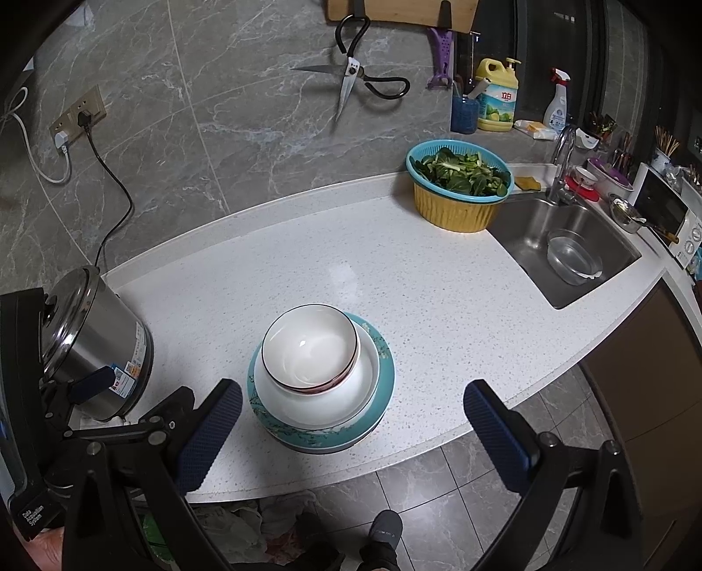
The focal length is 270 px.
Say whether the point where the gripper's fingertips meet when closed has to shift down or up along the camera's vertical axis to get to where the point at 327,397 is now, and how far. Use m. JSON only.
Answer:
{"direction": "down", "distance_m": 0.063}

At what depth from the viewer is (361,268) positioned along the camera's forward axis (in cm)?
49.0

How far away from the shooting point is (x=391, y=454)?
0.294m

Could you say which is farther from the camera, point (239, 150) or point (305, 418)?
point (239, 150)

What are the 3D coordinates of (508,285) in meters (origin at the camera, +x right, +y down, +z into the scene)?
(0.297, -0.033, 0.444)

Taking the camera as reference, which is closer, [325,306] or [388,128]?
[325,306]

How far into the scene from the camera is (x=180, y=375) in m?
0.373

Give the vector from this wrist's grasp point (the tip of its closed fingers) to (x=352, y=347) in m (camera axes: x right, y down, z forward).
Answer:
(-0.001, 0.012, 0.161)

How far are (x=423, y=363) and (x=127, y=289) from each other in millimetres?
730

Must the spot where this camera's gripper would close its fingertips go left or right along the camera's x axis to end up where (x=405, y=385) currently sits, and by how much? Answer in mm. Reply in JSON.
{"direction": "right", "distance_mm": 72}

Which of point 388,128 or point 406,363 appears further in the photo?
point 388,128

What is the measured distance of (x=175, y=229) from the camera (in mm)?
514

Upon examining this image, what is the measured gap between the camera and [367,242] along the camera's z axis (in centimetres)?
53.5

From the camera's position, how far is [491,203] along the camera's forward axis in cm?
44.4

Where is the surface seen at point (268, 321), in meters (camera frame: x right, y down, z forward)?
(-0.141, 0.031, 0.432)

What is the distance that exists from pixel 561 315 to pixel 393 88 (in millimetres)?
570

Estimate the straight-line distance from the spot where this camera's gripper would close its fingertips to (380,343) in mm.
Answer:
214

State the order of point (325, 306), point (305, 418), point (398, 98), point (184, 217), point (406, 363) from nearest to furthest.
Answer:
point (305, 418) < point (325, 306) < point (406, 363) < point (398, 98) < point (184, 217)

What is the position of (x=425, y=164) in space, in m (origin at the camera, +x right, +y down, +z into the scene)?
(0.156, -0.298, 0.502)

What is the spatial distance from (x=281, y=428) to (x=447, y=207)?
1.610 ft

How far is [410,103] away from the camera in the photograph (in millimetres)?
469

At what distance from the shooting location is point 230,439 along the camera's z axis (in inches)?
12.27

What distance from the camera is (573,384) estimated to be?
3.403ft

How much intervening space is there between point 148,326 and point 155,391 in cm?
16.2

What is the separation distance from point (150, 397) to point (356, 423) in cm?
36.9

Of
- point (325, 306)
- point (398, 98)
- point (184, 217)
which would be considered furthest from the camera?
point (184, 217)

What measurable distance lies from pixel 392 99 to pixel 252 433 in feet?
2.107
